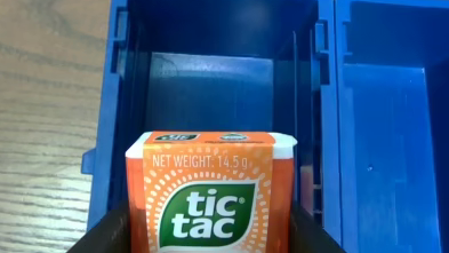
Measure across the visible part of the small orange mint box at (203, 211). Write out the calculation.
Real span: about 3.5 cm
Opposite edges: (130, 211), (289, 211)
Span in pixels = 289 - 130 = 159 px
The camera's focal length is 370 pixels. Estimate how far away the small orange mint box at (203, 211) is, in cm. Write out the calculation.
Distance from the camera = focal length * real span / span in pixels = 370 * 3.5 / 159 = 8.1 cm
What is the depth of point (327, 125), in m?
0.150
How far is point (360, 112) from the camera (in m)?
0.233
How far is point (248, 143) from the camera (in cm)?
7.9
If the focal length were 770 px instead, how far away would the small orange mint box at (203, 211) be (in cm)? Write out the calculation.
Distance from the camera = focal length * real span / span in pixels = 770 * 3.5 / 159 = 16.9 cm
